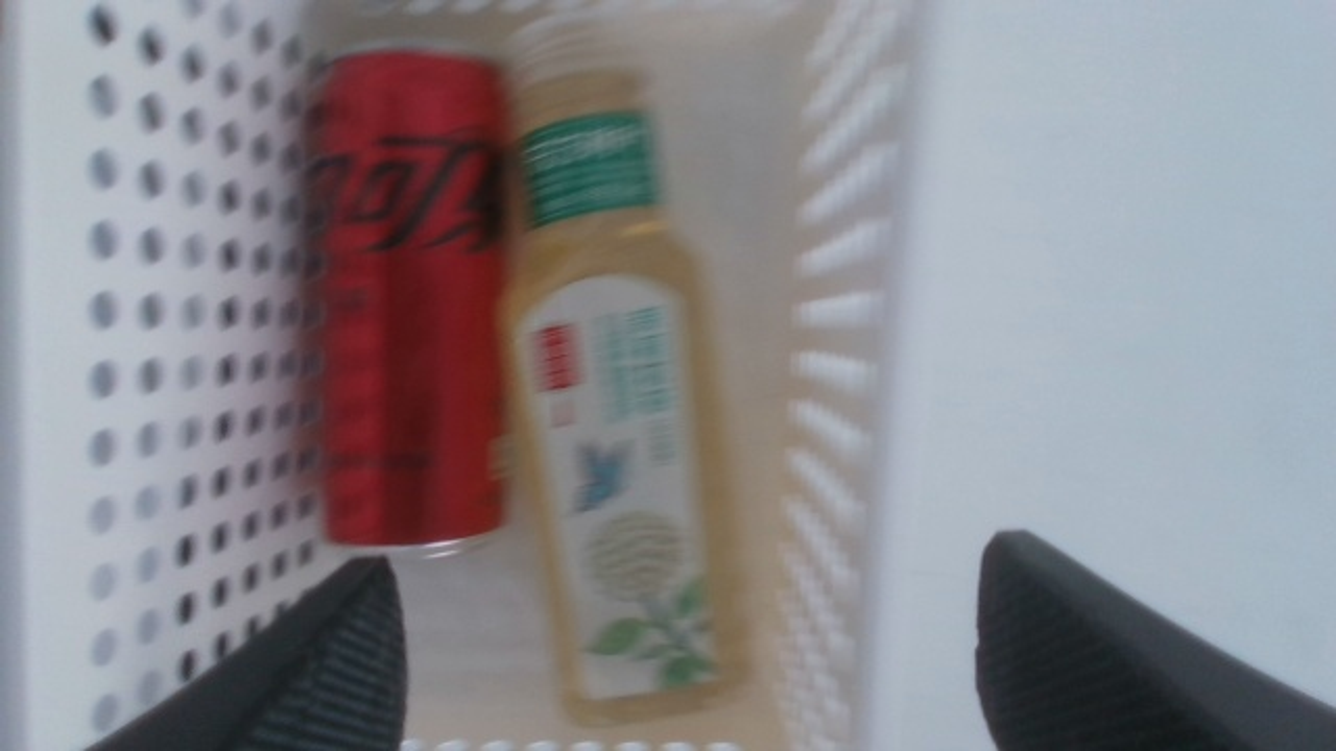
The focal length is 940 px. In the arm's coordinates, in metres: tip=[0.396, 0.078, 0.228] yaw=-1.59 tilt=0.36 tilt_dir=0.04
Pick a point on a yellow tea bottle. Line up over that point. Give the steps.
Yellow tea bottle: at (618, 437)
Where the gripper would land: (699, 491)
Gap right in the picture ≈ -0.020 m
Gap up in the picture ≈ 0.015 m
Picture right, in the arm's axes = (cos(yaw), sin(yaw)) = (cos(-1.59), sin(-1.59)) = (-0.019, -1.000)
Picture up, in the arm's axes = (-sin(yaw), cos(yaw)) = (1.000, -0.019)
Move = gap right × picture right + gap up × picture up = -0.020 × (-0.019, -1.000) + 0.015 × (1.000, -0.019) = (0.015, 0.020) m
Target = tip + move = (0.396, 0.078) + (0.015, 0.020) = (0.411, 0.098) m
Distance to move = √(0.015² + 0.020²) = 0.025 m
Lined up before the move (within 0.02 m)? 0.025 ≥ 0.02, so no
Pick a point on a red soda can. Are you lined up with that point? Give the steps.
Red soda can: at (408, 313)
Where the gripper would land: (699, 491)
Gap right in the picture ≈ -0.074 m
Gap up in the picture ≈ 0.048 m
Picture right, in the arm's axes = (cos(yaw), sin(yaw)) = (cos(-1.59), sin(-1.59)) = (-0.019, -1.000)
Picture up, in the arm's axes = (-sin(yaw), cos(yaw)) = (1.000, -0.019)
Move = gap right × picture right + gap up × picture up = -0.074 × (-0.019, -1.000) + 0.048 × (1.000, -0.019) = (0.049, 0.073) m
Target = tip + move = (0.396, 0.078) + (0.049, 0.073) = (0.445, 0.151) m
Distance to move = √(0.049² + 0.073²) = 0.088 m
Lined up (within 0.02 m)? 0.088 ≥ 0.02, so no
